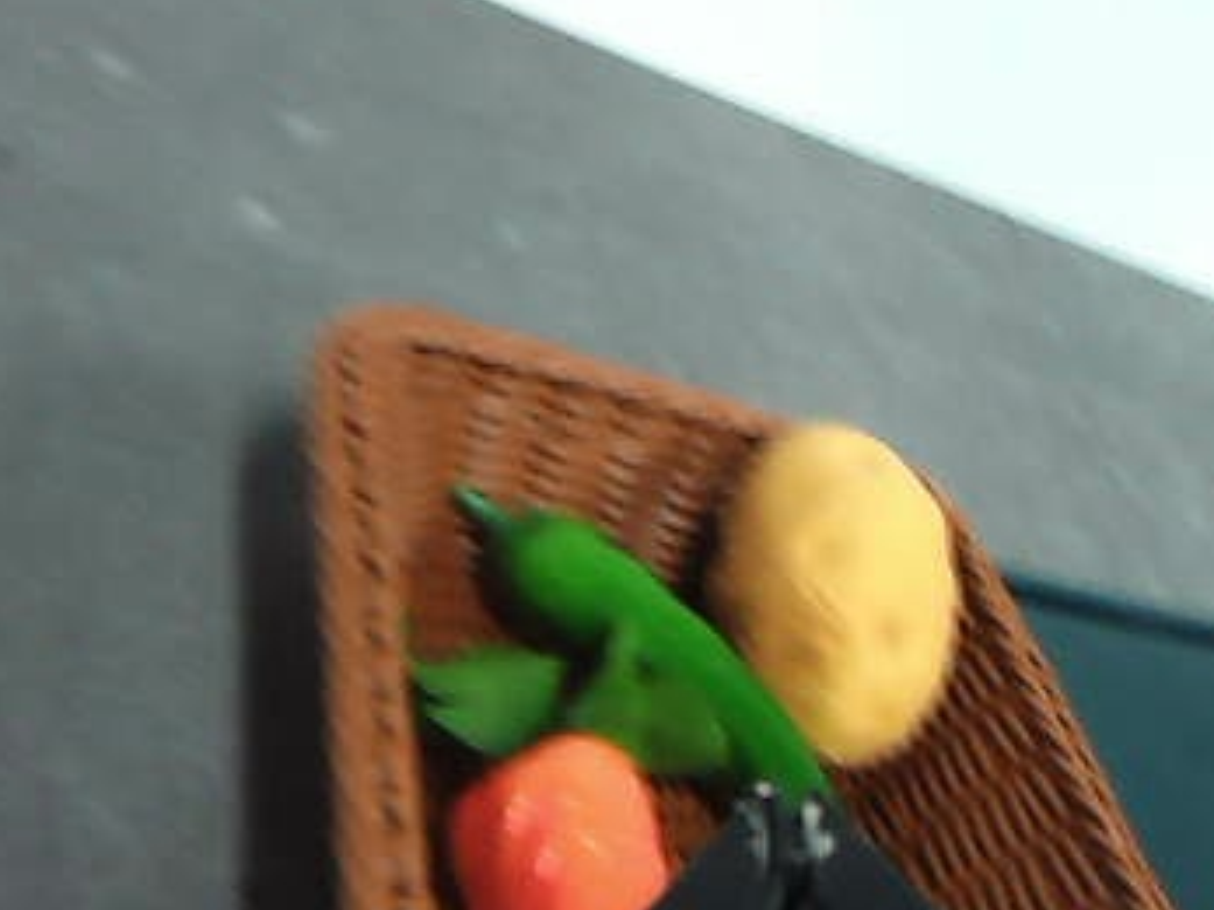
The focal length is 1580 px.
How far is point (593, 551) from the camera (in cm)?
39.1
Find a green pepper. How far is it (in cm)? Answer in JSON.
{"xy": [558, 565], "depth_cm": 38.7}
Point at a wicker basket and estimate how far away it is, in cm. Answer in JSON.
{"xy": [998, 817], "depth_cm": 39.8}
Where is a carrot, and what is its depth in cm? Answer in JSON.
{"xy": [558, 838], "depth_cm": 30.9}
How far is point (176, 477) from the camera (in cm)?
39.3
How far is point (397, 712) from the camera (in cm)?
28.5
